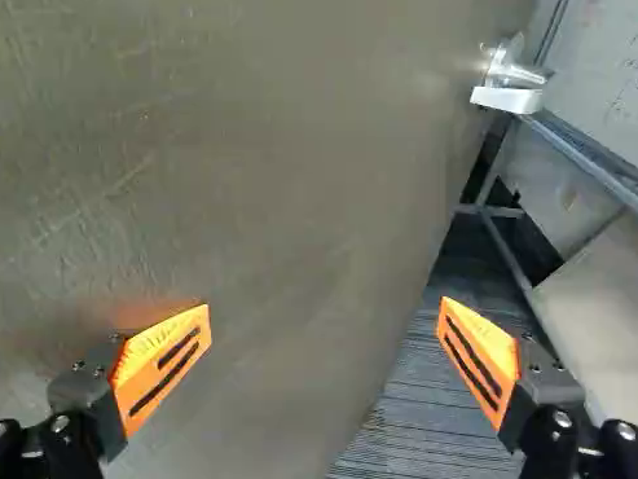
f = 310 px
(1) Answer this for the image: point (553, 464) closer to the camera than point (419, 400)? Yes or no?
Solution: Yes.
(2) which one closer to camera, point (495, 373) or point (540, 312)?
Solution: Pretty sure it's point (495, 373).
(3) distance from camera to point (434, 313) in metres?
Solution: Roughly 1.331 m from the viewpoint.
